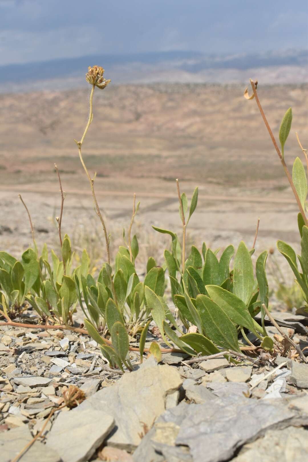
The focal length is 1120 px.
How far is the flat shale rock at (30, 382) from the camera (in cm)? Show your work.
Endpoints: (13, 380), (51, 380)
Actual span ≈ 2.4 cm
Apparent span = 51 - 13 = 38 px
Depth = focal length * actual span / apparent span = 1120 * 2.4 / 38 = 70.7 cm
